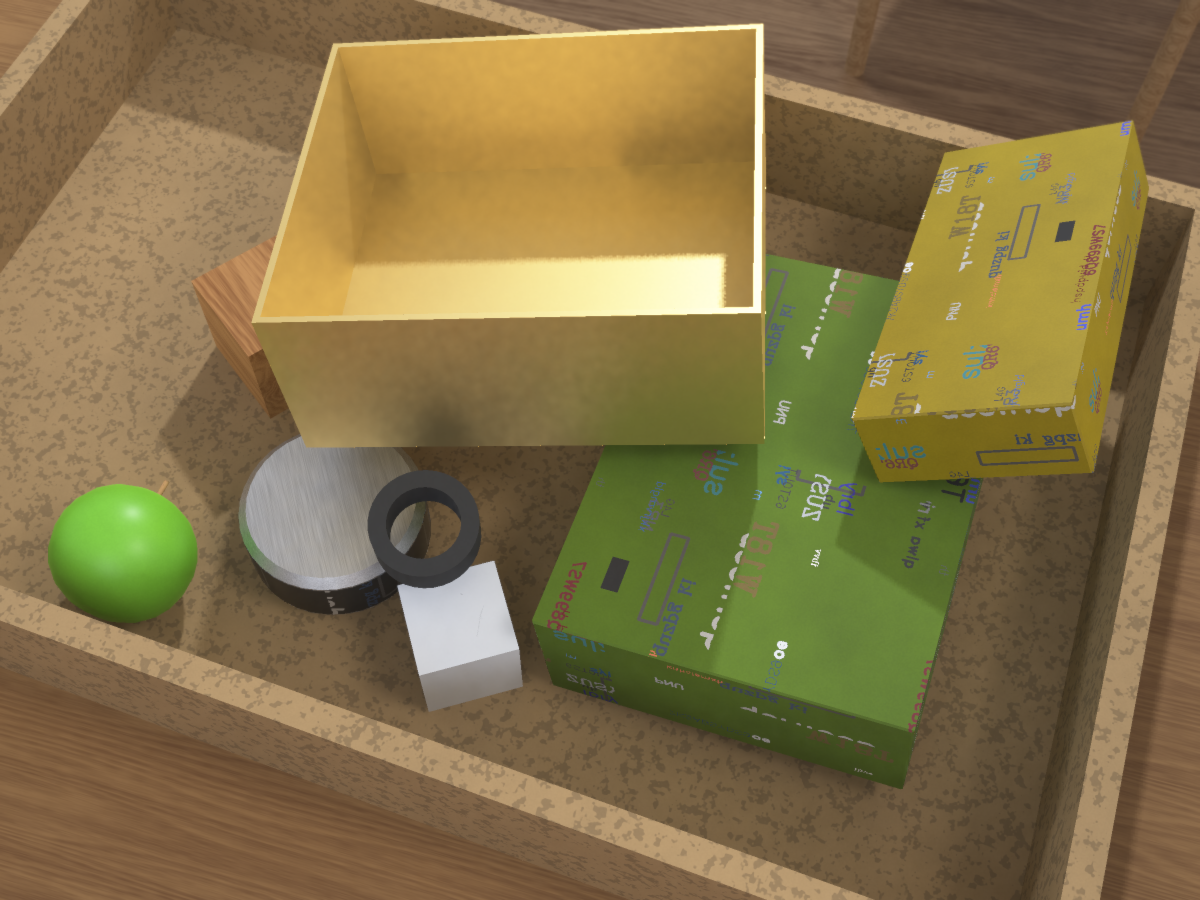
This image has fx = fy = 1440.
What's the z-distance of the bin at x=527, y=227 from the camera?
69.9 cm
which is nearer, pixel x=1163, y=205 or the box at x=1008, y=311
the box at x=1008, y=311
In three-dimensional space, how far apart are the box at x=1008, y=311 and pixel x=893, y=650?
14.9 cm
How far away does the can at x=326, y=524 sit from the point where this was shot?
64.7 cm
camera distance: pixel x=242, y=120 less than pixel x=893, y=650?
no
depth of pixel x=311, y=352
58.1 cm
